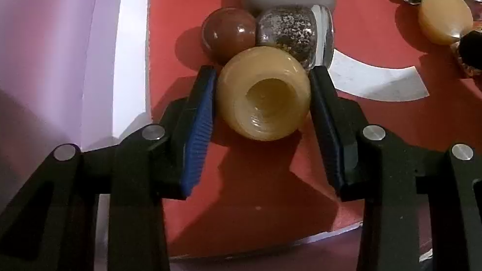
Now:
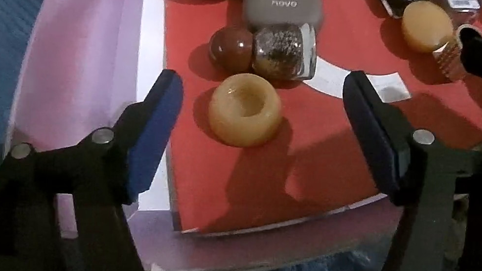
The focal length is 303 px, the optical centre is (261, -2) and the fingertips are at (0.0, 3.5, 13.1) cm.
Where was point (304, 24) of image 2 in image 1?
[314, 6]
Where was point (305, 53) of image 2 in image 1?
[318, 41]
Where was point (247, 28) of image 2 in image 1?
[248, 10]
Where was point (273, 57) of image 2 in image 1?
[282, 46]
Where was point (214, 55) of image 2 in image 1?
[208, 42]
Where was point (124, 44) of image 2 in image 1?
[100, 23]
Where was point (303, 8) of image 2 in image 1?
out of view
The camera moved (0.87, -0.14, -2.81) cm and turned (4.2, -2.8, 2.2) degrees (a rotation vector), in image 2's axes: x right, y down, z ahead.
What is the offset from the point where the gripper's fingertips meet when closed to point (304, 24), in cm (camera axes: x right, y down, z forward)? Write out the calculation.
Match in image 1: (314, 6)
Lens distortion: small
Without the rotation = (314, 6) rotated by (-4.2, 2.8, -2.2) degrees = (330, 26)
Disparity in x = 330 - 304 = 26 px
Pixels from centre = 330 - 261 = 69 px
Depth = (focal length * move right - pixels from centre * move ahead) / disparity = (303 * 0.87 - 69 * (-2.81)) / 26 = (263.61 - (-193.89)) / 26 = 457.5 / 26 = 17.6 cm
Right of the camera = (x - centre x) * depth / focal length = (304 - 261) * 17.6 / 303 = 2.5 cm
Down from the camera = (y - centre y) * depth / focal length = (24 - (-2)) * 17.6 / 303 = 1.5 cm
Offset = (right, down, depth) - fingertips = (2.5, 1.5, 17.6) - (0.0, 3.5, 13.1) = (2.5, -2.0, 4.5) cm
Between the fingers? no
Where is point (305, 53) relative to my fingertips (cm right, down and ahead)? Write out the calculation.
Match in image 1: (318, 41)
Lens distortion: small
Without the rotation = (318, 41) rotated by (-4.2, 2.8, -2.2) degrees = (336, 62)
Disparity in x = 336 - 305 = 31 px
Pixels from centre = 336 - 261 = 75 px
Depth = (focal length * move right - pixels from centre * move ahead) / disparity = (303 * 0.87 - 75 * (-2.81)) / 31 = (263.61 - (-210.75)) / 31 = 474.36 / 31 = 15.3 cm
Right of the camera = (x - centre x) * depth / focal length = (305 - 261) * 15.3 / 303 = 2.2 cm
Down from the camera = (y - centre y) * depth / focal length = (53 - (-2)) * 15.3 / 303 = 2.8 cm
Offset = (right, down, depth) - fingertips = (2.2, 2.8, 15.3) - (0.0, 3.5, 13.1) = (2.2, -0.7, 2.2) cm
Between the fingers? no
